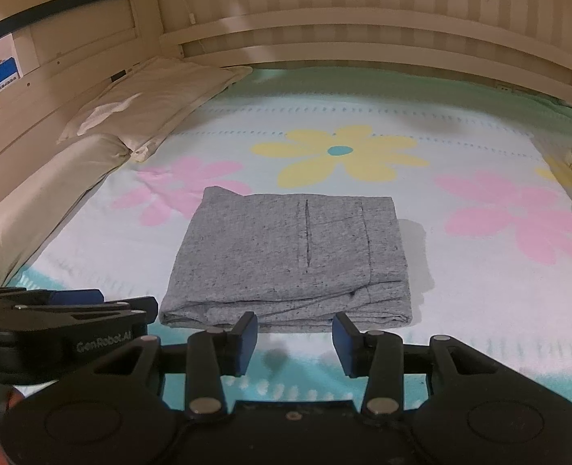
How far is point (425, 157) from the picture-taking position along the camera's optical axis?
21.80 inches

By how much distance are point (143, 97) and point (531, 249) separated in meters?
1.125

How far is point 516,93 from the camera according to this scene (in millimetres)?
809

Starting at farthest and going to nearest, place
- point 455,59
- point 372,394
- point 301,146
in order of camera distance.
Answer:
point 455,59 → point 301,146 → point 372,394

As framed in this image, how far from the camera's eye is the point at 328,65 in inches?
40.94

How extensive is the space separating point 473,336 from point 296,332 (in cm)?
21.0

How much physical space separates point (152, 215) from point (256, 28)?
0.899 meters

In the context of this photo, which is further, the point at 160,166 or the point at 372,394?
the point at 160,166

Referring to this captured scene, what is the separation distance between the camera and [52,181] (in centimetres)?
57.3

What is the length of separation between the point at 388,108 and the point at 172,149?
580 mm

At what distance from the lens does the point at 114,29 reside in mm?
835

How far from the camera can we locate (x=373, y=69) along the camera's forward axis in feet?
3.186

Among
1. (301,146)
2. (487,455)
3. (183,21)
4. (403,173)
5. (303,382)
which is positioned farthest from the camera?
(183,21)

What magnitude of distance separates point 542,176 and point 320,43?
867 millimetres

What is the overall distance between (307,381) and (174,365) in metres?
0.235

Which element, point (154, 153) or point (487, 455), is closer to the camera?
point (487, 455)

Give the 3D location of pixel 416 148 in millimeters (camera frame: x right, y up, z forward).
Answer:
(275, 183, 582)

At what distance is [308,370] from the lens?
11.51 inches

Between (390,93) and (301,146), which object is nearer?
(301,146)

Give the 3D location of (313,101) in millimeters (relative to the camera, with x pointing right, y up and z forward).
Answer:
(77, 386, 821)

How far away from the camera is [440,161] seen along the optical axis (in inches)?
21.28

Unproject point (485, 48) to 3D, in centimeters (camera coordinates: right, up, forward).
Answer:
(69.7, 68.0, 75.1)

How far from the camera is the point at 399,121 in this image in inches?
26.67
